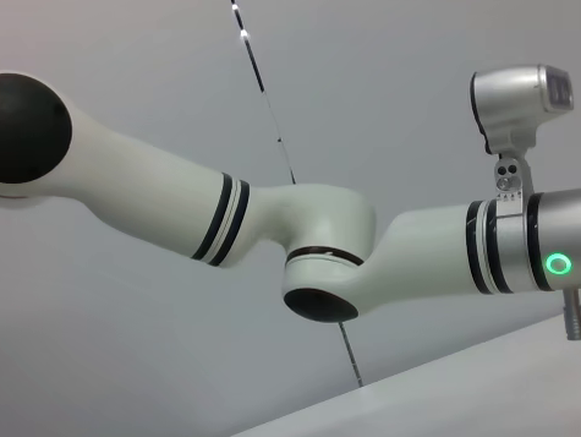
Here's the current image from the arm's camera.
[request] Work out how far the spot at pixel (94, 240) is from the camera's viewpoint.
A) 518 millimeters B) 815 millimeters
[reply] B) 815 millimeters
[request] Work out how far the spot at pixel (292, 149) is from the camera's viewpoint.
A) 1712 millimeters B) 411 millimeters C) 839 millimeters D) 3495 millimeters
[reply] C) 839 millimeters
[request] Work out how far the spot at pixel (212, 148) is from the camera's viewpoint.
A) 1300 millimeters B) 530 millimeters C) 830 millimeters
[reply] C) 830 millimeters
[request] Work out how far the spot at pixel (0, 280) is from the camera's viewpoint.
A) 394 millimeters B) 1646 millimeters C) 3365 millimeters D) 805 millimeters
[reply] D) 805 millimeters
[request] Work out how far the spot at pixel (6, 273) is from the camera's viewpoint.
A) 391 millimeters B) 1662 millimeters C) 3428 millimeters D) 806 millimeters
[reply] D) 806 millimeters
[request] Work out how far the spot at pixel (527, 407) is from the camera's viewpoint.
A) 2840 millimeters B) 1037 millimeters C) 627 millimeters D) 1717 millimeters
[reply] C) 627 millimeters
